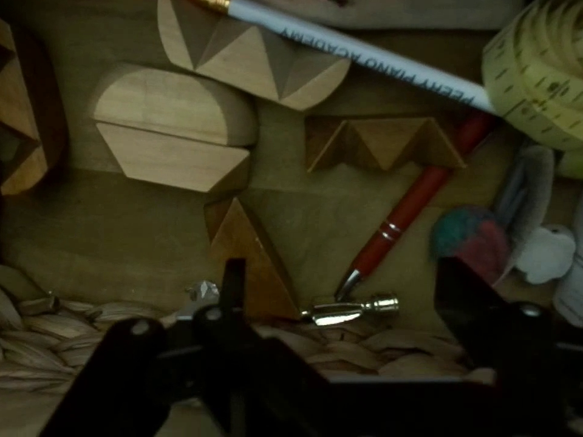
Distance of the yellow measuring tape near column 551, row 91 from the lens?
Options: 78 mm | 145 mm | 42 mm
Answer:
145 mm
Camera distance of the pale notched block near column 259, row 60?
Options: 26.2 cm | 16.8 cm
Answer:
16.8 cm
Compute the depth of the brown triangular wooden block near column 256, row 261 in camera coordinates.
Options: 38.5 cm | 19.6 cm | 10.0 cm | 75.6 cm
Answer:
19.6 cm
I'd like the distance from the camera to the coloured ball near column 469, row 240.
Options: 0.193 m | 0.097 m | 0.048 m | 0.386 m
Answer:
0.193 m
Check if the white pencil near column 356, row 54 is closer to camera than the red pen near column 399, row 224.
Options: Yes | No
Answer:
Yes
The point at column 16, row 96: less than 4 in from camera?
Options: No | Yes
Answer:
No
